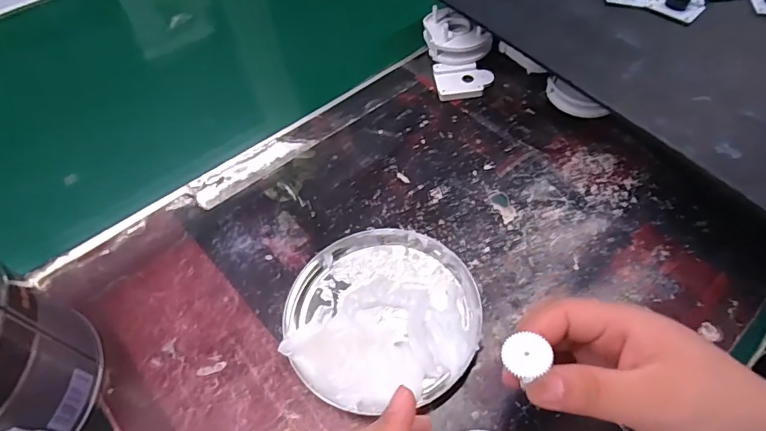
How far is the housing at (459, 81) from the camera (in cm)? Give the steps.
Opposite edges: (434, 83), (494, 76)
Actual size ≈ 5.8 cm
Apparent size = sqrt((494 - 434)^2 + (83 - 76)^2) = 60 px
Focal length ≈ 470 px
Distance = focal length * actual size / apparent size = 470 * 5.8 / 60 = 45.4 cm
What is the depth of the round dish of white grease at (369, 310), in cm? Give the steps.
Opposite edges: (282, 321), (482, 321)
Actual size ≈ 13.4 cm
Apparent size = 482 - 282 = 200 px
Distance = focal length * actual size / apparent size = 470 * 13.4 / 200 = 31.5 cm
